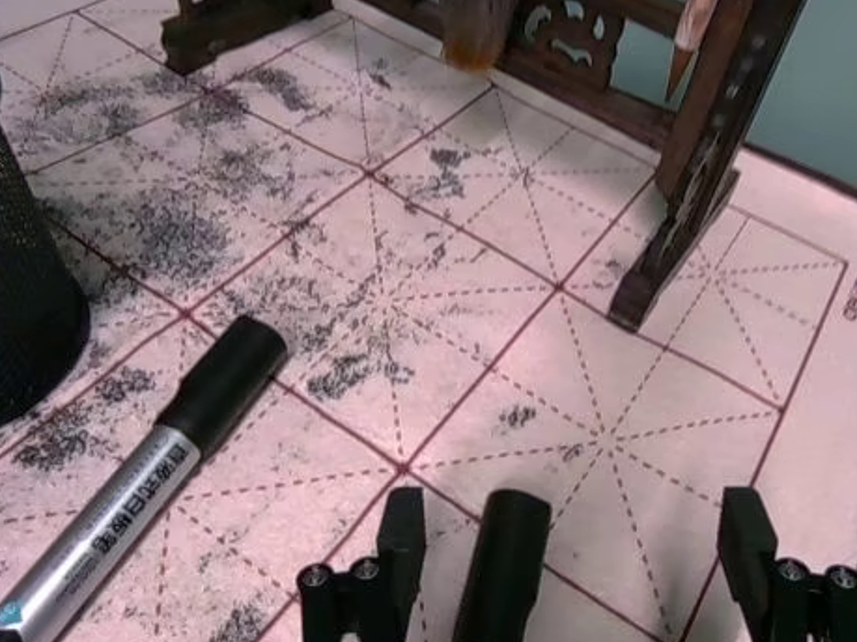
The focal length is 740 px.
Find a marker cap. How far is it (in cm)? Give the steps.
Pixel: (501, 555)
Edge pixels: (472, 564), (539, 582)
Apparent size = sqrt((539 - 472)^2 + (582 - 564)^2) = 69 px
True size ≈ 1.9 cm
Depth = focal length * true size / apparent size = 740 * 1.9 / 69 = 20.4 cm
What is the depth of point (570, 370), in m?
0.274
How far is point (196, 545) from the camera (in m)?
0.213
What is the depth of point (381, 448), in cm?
24.2
